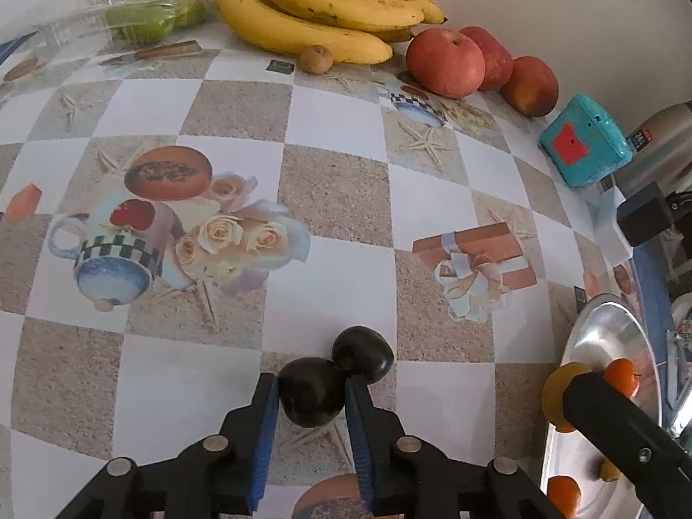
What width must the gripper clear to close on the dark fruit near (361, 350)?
2.6 cm
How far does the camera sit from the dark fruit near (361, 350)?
13.0 cm
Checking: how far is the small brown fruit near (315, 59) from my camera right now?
19.3 cm
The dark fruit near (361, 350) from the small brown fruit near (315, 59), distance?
21.0 cm
